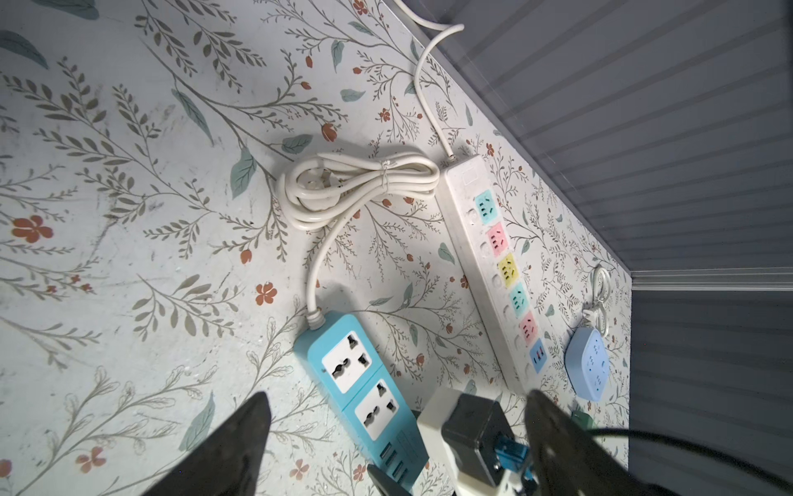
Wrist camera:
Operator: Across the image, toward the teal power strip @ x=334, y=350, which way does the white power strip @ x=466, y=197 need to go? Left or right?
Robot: Left.
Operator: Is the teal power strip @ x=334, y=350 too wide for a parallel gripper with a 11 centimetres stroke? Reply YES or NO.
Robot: NO.
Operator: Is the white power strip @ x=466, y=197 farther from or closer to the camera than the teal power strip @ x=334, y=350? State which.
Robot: Farther.
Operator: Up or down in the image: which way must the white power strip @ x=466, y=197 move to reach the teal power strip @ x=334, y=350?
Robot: Down.
